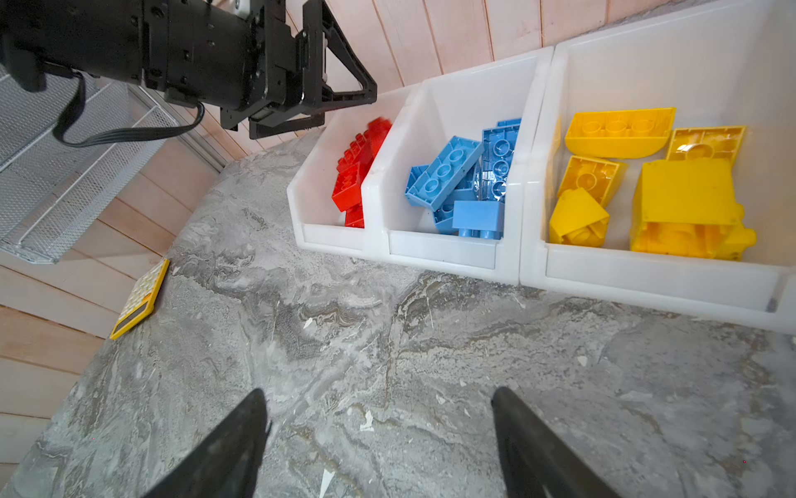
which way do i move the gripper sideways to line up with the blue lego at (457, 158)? right
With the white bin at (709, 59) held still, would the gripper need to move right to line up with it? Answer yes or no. yes
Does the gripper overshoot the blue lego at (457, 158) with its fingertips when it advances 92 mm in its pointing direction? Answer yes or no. no
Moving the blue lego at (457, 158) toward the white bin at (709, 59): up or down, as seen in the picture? up
